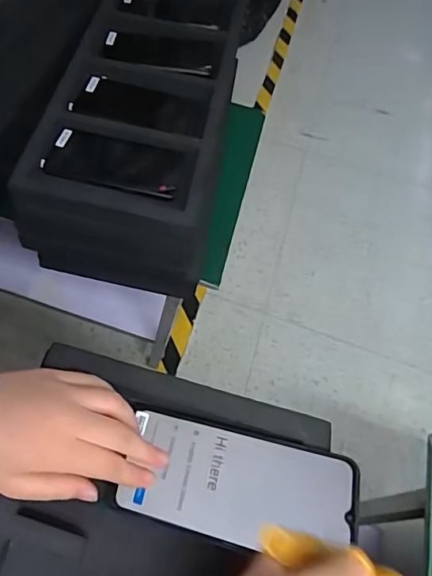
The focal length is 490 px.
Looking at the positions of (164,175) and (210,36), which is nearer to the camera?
(164,175)

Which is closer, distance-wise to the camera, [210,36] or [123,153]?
[123,153]

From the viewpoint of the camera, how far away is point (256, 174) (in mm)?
1484

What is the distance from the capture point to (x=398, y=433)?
1189mm

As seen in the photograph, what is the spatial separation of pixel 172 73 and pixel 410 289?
0.990 m

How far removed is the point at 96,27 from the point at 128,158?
25.5 cm

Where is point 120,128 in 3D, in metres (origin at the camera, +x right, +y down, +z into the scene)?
(-0.123, -0.205, 0.588)

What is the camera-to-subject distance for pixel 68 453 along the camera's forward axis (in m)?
0.311

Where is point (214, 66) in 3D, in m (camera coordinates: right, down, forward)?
(-0.005, -0.314, 0.667)

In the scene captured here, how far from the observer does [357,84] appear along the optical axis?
1730 millimetres

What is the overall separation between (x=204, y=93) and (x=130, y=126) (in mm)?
118

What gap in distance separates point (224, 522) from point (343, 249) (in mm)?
1199

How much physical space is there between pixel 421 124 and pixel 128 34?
4.314 feet

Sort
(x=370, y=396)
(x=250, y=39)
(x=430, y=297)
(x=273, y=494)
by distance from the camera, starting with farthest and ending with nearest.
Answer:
(x=250, y=39)
(x=430, y=297)
(x=370, y=396)
(x=273, y=494)

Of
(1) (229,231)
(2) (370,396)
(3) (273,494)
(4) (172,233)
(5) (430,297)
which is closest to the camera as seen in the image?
(3) (273,494)

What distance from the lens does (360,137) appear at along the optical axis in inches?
65.10

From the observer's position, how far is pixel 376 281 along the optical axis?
1.414 meters

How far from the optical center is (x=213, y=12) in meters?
0.734

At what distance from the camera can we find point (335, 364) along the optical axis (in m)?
1.242

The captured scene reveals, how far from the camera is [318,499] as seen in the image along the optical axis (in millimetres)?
355

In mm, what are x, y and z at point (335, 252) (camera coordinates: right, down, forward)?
(318, -111, 1446)

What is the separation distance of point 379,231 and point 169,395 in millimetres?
1270

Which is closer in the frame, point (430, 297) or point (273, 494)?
point (273, 494)
